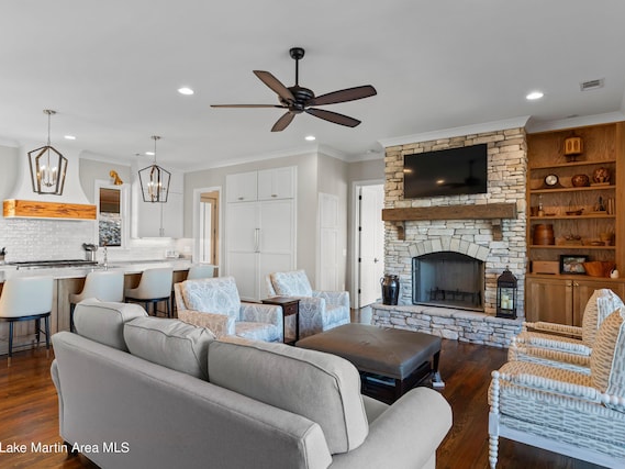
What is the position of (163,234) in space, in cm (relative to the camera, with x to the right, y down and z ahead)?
(-302, 0, 798)

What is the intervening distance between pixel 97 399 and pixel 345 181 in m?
5.73

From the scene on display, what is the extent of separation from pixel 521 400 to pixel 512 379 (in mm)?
160

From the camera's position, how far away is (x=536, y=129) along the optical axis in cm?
519

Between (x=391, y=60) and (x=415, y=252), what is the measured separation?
9.81ft

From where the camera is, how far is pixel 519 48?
3.13 meters

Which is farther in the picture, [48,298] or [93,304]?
[48,298]

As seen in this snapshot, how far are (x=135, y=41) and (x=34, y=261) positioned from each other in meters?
4.99

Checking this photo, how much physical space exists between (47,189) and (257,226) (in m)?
3.35

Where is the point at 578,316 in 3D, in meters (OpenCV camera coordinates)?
(3.10, 0.96, 4.68)

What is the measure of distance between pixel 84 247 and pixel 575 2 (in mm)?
7452

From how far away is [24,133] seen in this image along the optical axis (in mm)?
5666

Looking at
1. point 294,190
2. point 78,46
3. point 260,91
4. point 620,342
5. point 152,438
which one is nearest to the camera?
point 152,438

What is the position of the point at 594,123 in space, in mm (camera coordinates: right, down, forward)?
(3403, -1339, 4839)

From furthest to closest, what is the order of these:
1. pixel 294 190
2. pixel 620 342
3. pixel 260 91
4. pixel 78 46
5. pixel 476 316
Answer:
1. pixel 294 190
2. pixel 476 316
3. pixel 260 91
4. pixel 78 46
5. pixel 620 342

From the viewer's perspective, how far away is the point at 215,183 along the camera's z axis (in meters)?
7.77

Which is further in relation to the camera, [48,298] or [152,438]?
[48,298]

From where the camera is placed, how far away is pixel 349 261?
279 inches

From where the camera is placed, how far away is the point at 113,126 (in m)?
5.31

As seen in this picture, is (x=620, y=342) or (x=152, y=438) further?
(x=620, y=342)

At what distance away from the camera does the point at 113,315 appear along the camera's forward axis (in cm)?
204

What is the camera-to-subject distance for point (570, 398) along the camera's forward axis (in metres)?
2.09

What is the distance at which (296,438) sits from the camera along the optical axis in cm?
110
